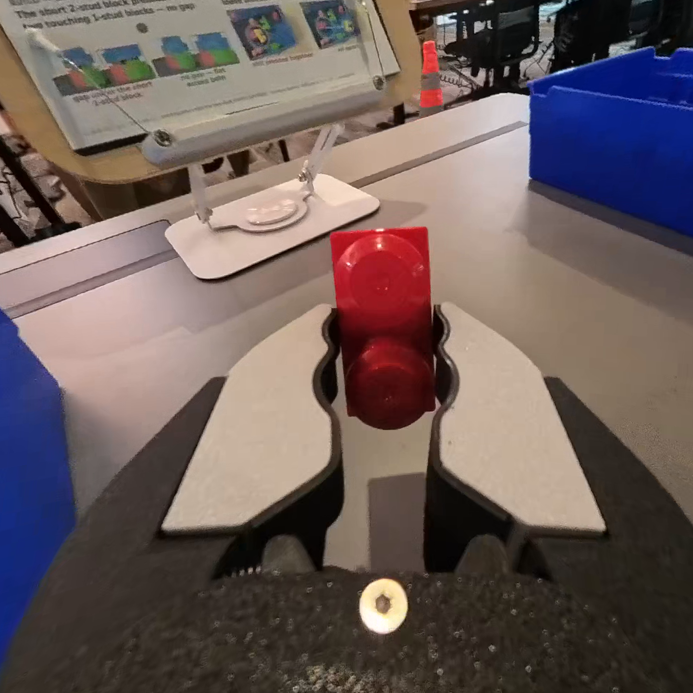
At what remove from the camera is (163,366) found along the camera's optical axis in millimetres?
319

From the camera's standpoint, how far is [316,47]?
13.24 inches

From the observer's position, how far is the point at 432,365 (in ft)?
0.412

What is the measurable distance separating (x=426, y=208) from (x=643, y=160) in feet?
0.699

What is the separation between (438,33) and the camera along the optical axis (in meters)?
4.261

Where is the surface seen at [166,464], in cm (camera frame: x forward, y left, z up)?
(7.7, 3.2, -2.2)

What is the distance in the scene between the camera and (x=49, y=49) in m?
0.270

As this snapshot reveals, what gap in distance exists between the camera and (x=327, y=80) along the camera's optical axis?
0.342 metres

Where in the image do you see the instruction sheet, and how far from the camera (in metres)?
[188,0], 0.299 metres

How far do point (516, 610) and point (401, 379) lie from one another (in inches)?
2.72

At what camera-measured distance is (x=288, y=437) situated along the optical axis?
0.261 ft

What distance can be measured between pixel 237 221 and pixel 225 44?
18.5 cm

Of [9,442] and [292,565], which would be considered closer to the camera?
[292,565]

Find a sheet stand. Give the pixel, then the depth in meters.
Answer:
(273, 219), 0.450 meters

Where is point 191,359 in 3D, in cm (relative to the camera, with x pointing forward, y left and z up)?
(31.9, 11.7, -0.9)

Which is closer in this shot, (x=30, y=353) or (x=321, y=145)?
(x=30, y=353)

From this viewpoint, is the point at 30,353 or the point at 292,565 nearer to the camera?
the point at 292,565

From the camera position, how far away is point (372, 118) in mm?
3285

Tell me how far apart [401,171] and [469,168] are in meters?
0.094
